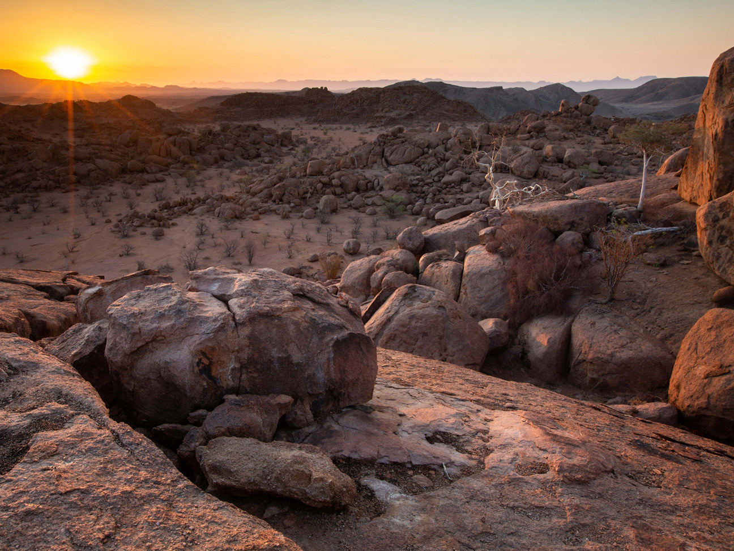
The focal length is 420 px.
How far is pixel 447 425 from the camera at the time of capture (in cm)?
298

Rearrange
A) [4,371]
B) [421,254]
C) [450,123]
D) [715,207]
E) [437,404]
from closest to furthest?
[4,371] → [437,404] → [715,207] → [421,254] → [450,123]

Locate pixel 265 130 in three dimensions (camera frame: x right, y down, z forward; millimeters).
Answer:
(-6115, -8667, 24752)

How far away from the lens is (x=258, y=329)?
269 centimetres

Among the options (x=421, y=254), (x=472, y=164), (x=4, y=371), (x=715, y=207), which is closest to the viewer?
(x=4, y=371)

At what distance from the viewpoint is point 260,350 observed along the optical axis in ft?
8.67

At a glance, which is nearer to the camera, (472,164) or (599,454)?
(599,454)

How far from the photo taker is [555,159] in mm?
14464

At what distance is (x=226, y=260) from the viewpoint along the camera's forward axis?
948 cm

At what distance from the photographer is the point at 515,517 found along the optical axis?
6.92ft

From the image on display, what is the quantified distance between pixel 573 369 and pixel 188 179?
50.9ft

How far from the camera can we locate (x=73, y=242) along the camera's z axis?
10381 millimetres

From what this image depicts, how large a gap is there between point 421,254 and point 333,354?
5.61 metres

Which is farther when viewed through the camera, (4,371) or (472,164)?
(472,164)

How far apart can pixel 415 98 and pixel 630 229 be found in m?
33.8

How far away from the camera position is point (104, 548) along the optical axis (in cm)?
128

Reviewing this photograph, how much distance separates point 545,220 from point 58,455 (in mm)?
7023

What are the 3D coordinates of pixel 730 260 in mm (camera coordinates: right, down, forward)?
(4413, -185, 5453)

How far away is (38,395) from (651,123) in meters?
10.0

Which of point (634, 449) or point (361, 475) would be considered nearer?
point (361, 475)

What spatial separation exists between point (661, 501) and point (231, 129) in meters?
24.2

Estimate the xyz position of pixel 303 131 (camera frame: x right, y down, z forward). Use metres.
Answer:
(-4.70, -10.57, 30.63)

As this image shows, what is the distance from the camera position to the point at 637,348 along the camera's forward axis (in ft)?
16.9
